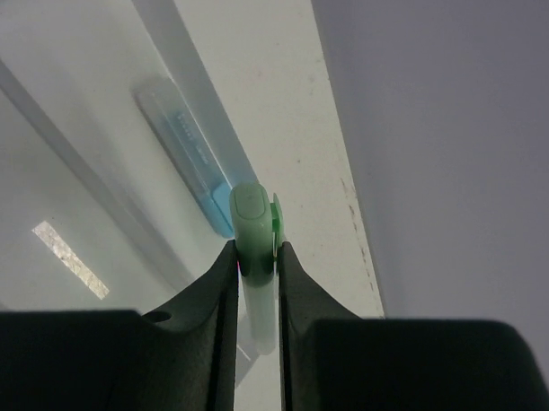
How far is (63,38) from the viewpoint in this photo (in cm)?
16.8

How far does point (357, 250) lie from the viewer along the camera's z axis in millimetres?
441

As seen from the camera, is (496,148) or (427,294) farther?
(427,294)

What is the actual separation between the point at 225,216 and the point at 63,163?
10.4 centimetres

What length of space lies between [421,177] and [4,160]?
361 mm

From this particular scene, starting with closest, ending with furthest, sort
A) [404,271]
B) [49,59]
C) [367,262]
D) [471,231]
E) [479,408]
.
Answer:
[479,408]
[49,59]
[471,231]
[367,262]
[404,271]

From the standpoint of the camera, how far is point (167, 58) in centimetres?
20.3

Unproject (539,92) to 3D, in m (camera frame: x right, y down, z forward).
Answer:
(0.203, -0.086, 0.265)

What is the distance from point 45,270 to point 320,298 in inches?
6.19

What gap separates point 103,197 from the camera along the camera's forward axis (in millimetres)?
192

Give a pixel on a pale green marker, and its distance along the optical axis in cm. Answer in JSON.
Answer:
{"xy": [254, 222], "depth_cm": 11.9}

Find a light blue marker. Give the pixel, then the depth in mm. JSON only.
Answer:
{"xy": [186, 144], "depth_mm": 214}

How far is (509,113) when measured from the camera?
11.28 inches

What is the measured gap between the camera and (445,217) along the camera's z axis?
0.40 meters

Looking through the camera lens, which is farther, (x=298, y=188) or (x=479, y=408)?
(x=298, y=188)

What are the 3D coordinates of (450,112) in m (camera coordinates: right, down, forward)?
(0.160, -0.085, 0.317)

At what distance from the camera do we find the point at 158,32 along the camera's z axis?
193 millimetres

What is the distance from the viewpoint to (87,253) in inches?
7.63

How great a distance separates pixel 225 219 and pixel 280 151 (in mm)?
88
